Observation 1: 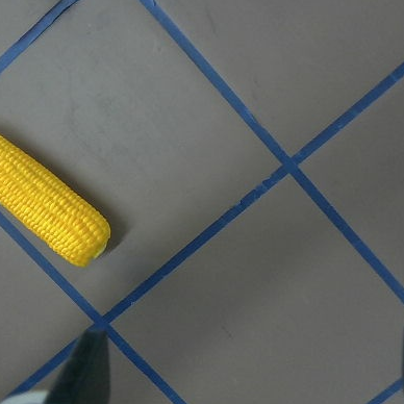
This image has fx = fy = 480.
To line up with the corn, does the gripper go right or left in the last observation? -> Left.
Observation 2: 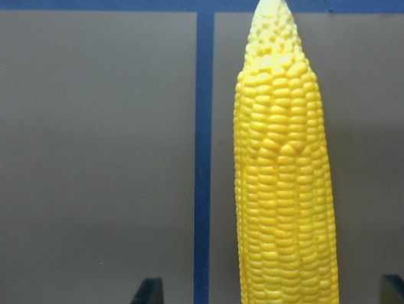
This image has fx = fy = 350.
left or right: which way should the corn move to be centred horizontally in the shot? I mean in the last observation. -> Left.
